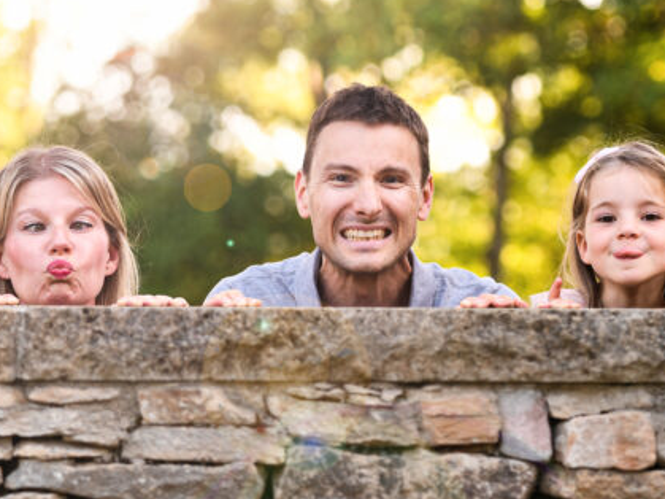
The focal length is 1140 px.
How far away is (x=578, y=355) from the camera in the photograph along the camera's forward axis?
104 inches

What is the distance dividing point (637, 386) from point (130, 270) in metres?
1.86

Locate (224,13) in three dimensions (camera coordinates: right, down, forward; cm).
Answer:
(-233, -508, 2438)

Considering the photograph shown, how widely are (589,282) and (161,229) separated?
851 centimetres

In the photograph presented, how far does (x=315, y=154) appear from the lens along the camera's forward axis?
347 cm

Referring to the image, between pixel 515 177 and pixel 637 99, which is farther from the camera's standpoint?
pixel 515 177

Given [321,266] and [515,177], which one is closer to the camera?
[321,266]

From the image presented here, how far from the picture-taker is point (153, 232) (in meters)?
11.9

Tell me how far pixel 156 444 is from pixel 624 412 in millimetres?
1076

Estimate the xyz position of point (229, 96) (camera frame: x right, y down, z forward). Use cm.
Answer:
(-223, -332, 2448)

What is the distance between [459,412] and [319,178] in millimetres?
1018

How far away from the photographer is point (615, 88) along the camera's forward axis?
1454 centimetres

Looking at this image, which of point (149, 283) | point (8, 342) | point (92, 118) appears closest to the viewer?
point (8, 342)

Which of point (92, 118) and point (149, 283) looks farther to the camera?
point (92, 118)

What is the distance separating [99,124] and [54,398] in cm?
1231

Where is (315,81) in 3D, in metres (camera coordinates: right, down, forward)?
(-0.36, -3.37, 22.94)

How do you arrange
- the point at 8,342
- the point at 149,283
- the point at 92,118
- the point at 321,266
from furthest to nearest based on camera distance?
the point at 92,118 → the point at 149,283 → the point at 321,266 → the point at 8,342

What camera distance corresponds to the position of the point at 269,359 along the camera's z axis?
2.58 metres

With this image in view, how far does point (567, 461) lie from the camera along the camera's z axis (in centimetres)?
266

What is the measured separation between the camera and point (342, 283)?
350 centimetres

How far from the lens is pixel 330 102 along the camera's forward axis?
3538 millimetres

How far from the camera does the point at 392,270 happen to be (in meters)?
3.49

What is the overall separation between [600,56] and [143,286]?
25.3ft
